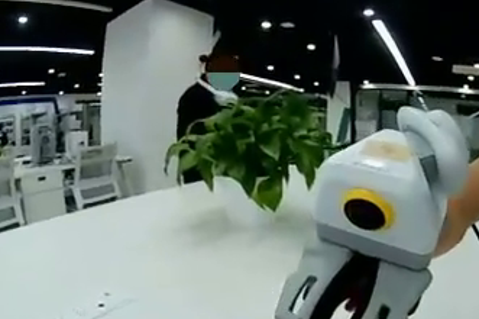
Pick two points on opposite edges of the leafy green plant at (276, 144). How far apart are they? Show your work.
Actual size ≈ 32.7 cm
Opposite edges: (205, 182), (323, 120)
Size in pixels = √((323 - 205)² + (182 - 120)²) = 133 px
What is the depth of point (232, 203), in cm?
98.9
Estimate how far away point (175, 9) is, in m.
2.955
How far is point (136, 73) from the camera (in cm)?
286.9
